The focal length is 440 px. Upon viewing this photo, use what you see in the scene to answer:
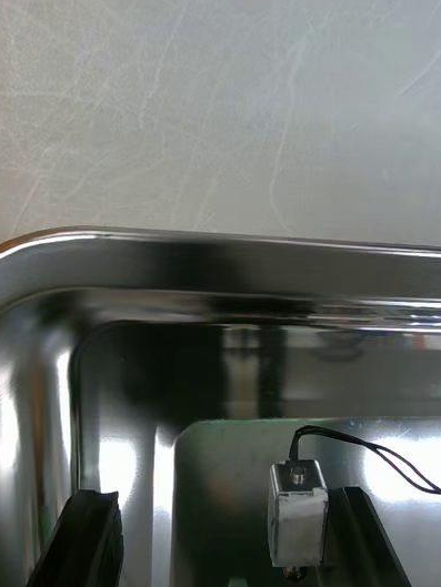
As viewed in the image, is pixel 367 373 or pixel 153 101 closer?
pixel 153 101

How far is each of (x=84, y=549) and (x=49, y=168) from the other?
87mm

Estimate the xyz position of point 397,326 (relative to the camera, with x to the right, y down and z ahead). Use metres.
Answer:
(0.053, 0.010, 0.129)

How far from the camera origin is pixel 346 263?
9.0 cm

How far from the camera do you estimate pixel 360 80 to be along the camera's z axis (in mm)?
112

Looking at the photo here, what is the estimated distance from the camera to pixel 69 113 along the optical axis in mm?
107

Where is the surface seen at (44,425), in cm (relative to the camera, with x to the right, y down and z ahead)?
(-4.9, 3.7, 12.1)

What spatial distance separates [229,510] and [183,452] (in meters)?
0.027

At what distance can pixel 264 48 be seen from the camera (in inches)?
4.23

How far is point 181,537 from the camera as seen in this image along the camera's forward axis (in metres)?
0.141

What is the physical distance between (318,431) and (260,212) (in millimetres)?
71

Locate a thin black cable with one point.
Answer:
[412, 472]

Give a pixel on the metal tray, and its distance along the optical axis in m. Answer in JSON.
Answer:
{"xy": [244, 245], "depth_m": 0.086}

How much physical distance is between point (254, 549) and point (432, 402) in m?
0.077

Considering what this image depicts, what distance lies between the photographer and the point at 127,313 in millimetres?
119

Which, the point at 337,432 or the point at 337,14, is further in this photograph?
the point at 337,432

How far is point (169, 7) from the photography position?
0.103 metres

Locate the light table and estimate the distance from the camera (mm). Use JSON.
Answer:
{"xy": [234, 88], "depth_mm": 109}

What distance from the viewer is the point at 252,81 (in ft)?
0.359

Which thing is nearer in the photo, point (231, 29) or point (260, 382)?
point (231, 29)
